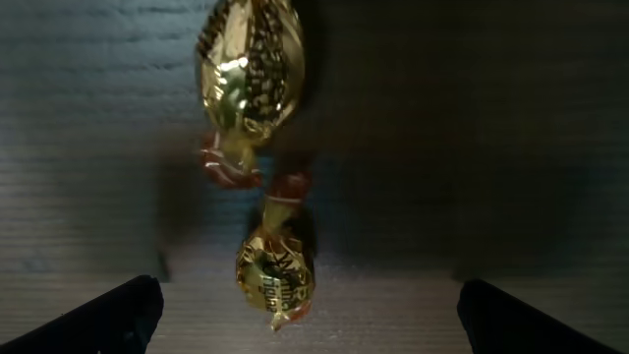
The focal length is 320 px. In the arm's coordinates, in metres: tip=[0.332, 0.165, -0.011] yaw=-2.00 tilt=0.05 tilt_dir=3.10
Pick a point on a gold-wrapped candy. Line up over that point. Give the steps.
Gold-wrapped candy: pixel (273, 265)
Spot straight below the gripper: (313, 278)
Error right in the picture: about -0.010 m
Error up in the picture: about 0.015 m
Picture right, in the arm's axes = (cos(yaw), sin(yaw)) = (cos(-2.00), sin(-2.00)) = (-0.416, -0.909)
Picture up, in the arm's axes = (-sin(yaw), cos(yaw)) = (0.909, -0.416)
Move = error right * picture right + error up * picture up = -0.010 * (-0.416, -0.909) + 0.015 * (0.909, -0.416) = (0.018, 0.003) m
New position = tip + move = (0.332, 0.165) + (0.018, 0.003) = (0.350, 0.168) m
Length of the move = sqrt(0.018^2 + 0.003^2) = 0.018 m
Lined up before moving (within 0.02 m)? 0.018 < 0.02, so yes
